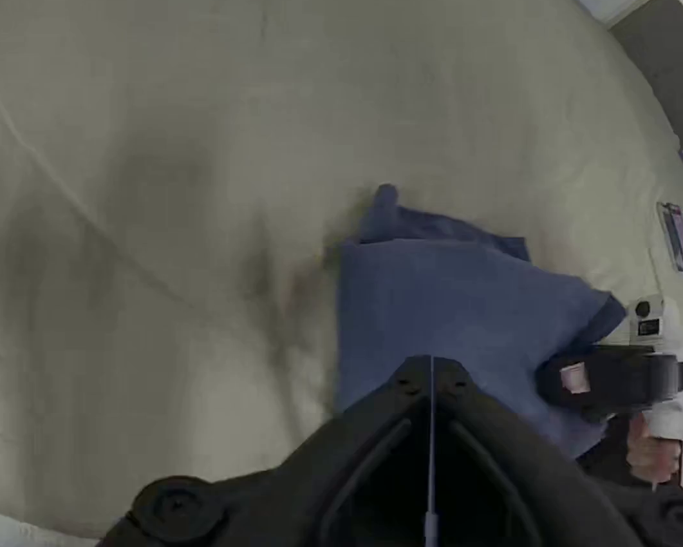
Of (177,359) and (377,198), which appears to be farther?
(377,198)

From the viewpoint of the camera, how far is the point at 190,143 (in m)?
0.17

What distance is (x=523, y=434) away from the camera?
6.9cm

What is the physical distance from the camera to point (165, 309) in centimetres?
15.4

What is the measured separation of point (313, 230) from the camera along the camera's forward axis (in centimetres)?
19.3

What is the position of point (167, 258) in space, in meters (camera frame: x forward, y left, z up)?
(0.158, 0.080, 0.004)

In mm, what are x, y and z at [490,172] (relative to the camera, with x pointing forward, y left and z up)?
(271, -120, 81)

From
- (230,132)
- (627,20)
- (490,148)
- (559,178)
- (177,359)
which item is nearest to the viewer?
(177,359)

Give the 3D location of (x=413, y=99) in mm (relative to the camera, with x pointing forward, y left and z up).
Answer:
(252, -51, 132)

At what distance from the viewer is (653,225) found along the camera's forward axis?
1.487ft

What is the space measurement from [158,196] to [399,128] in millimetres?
163

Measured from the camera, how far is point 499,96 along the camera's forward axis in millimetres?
312

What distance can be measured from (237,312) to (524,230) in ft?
0.75

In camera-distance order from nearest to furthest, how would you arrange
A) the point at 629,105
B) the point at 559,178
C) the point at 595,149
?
the point at 559,178 → the point at 595,149 → the point at 629,105

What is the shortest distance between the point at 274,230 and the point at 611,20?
146.6 cm

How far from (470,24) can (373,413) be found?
424 millimetres

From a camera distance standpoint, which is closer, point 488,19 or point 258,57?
point 258,57

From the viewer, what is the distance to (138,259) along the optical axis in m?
0.15

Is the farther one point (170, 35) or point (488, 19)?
point (488, 19)

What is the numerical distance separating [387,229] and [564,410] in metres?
0.18

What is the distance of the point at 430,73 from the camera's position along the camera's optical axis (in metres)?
0.27

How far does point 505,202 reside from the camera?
0.883ft

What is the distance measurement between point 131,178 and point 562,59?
62.9 cm
